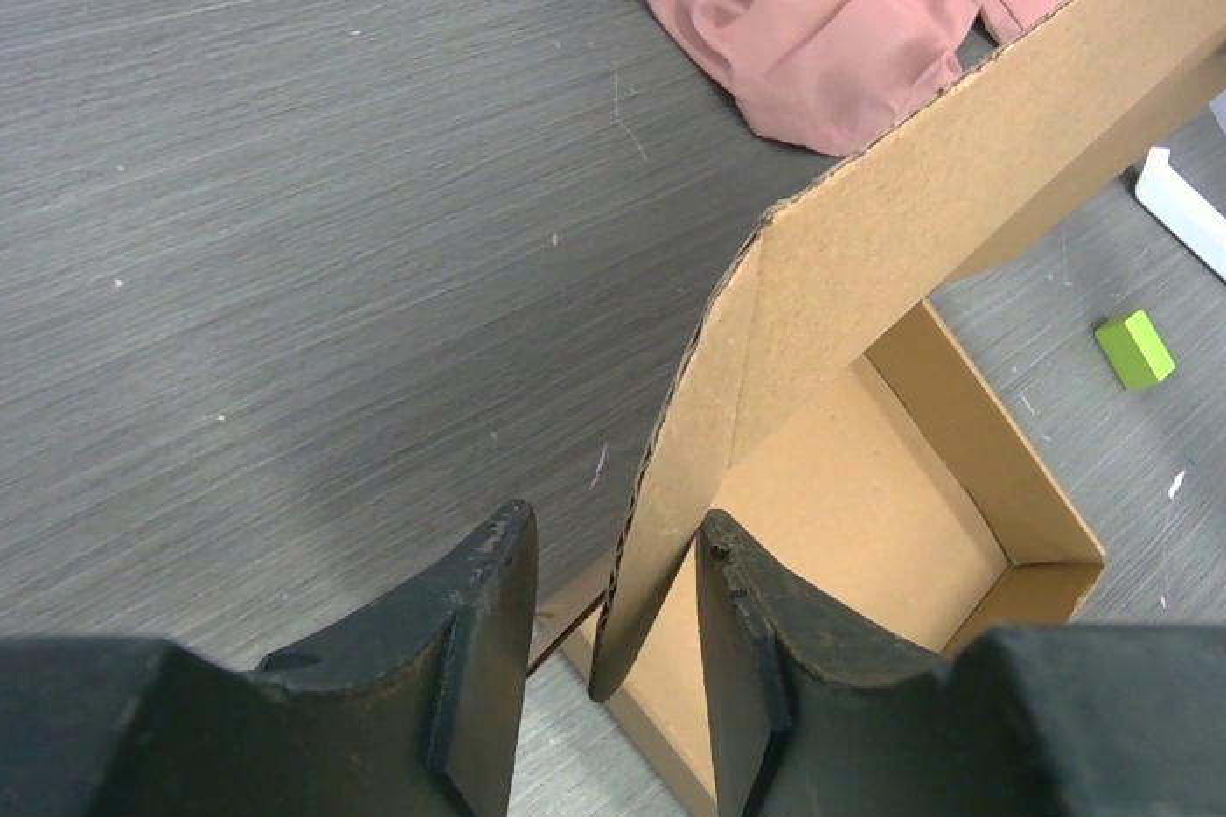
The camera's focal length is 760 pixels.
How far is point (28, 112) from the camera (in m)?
0.325
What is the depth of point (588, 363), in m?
0.399
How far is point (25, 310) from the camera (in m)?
0.311
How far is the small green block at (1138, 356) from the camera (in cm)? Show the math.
Real span ≈ 5.4 cm
Endpoints: (1117, 319), (1155, 384)
Span in the image = √((1155 − 1117)² + (384 − 319)²) = 75 px
Distance from the camera = focal length × real span ÷ span in the image = 760 × 5.4 ÷ 75 = 54.7 cm
